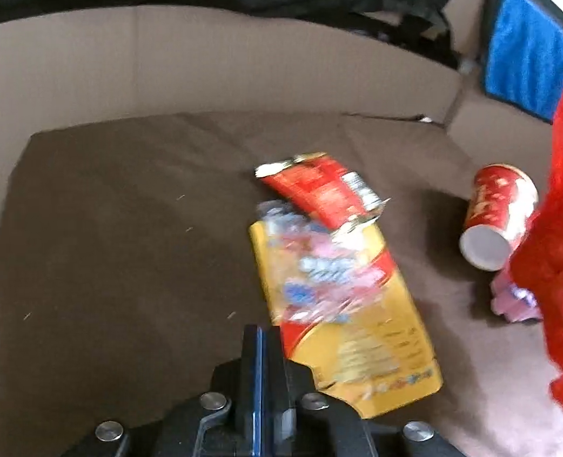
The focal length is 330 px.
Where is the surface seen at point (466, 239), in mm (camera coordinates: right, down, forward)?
(158, 7, 255)

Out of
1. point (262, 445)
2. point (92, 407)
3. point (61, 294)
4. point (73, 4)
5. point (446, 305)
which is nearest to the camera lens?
point (262, 445)

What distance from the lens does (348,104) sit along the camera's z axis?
16.59 inches

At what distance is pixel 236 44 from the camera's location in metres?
0.35

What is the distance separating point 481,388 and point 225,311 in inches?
7.27

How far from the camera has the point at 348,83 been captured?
0.40m

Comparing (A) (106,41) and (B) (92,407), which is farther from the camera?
(A) (106,41)

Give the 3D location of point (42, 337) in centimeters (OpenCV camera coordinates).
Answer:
(-13.3, 6.0, 14.3)

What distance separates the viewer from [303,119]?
35.3 cm

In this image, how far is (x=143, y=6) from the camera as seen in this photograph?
0.29 meters

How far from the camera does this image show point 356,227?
24.2 centimetres

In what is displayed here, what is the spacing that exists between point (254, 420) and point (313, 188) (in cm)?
19.3

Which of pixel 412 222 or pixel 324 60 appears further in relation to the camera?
pixel 324 60

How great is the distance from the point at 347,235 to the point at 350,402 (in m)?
0.12

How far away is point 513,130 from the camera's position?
44.0 cm

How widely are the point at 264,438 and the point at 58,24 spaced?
0.45 metres

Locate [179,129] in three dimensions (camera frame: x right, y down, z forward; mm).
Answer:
(-95, -94, 295)

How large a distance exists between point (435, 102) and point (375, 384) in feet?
1.33

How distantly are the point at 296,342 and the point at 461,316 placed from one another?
13.5 cm

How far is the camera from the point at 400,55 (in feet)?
1.21

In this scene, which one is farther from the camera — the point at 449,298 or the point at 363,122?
the point at 363,122

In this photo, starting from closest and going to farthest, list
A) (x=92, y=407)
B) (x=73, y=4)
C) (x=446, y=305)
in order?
(x=92, y=407) < (x=446, y=305) < (x=73, y=4)

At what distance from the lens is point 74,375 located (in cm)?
13.7
